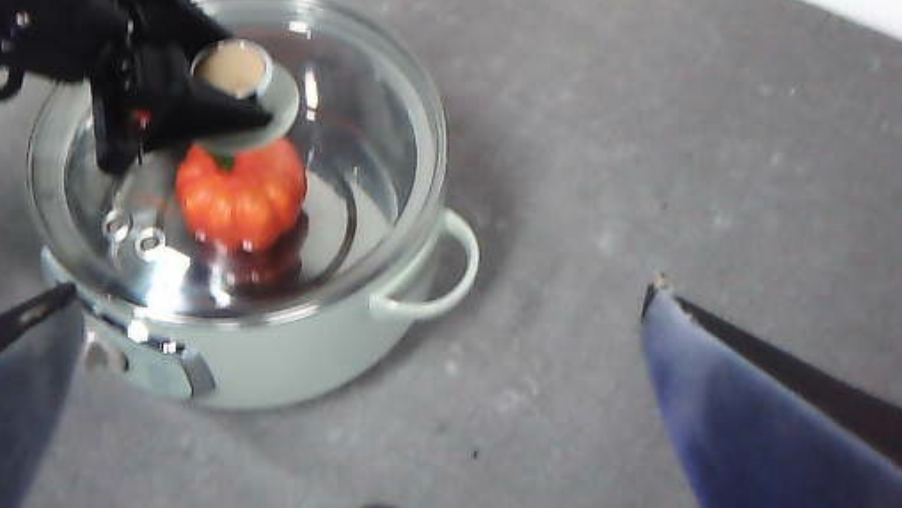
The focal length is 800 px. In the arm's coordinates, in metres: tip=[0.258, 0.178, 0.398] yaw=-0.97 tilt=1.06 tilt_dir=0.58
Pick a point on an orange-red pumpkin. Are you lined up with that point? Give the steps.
Orange-red pumpkin: at (242, 192)
Going straight down, the gripper lands: below the picture
Error right in the picture ≈ -0.059 m
Error up in the picture ≈ 0.222 m
Picture right, in the arm's axes = (cos(yaw), sin(yaw)) = (cos(-0.97), sin(-0.97)) = (0.565, -0.825)
Picture up, in the arm's axes = (-sin(yaw), cos(yaw)) = (0.825, 0.565)
Move = error right × picture right + error up × picture up = -0.059 × (0.565, -0.825) + 0.222 × (0.825, 0.565) = (0.150, 0.174) m
Goal = tip + move = (0.258, 0.178) + (0.150, 0.174) = (0.408, 0.352) m
Length of the move = √(0.150² + 0.174²) = 0.230 m
Lined up (within 0.02 m)? 0.230 ≥ 0.02, so no
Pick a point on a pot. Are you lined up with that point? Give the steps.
Pot: at (297, 347)
Going straight down, the gripper lands: below the picture
Error right in the picture ≈ -0.019 m
Error up in the picture ≈ 0.125 m
Picture right, in the arm's axes = (cos(yaw), sin(yaw)) = (cos(-0.97), sin(-0.97)) = (0.565, -0.825)
Picture up, in the arm's axes = (-sin(yaw), cos(yaw)) = (0.825, 0.565)
Move = error right × picture right + error up × picture up = -0.019 × (0.565, -0.825) + 0.125 × (0.825, 0.565) = (0.092, 0.086) m
Goal = tip + move = (0.258, 0.178) + (0.092, 0.086) = (0.350, 0.264) m
Length of the move = √(0.092² + 0.086²) = 0.126 m
Lined up (within 0.02 m)? 0.126 ≥ 0.02, so no
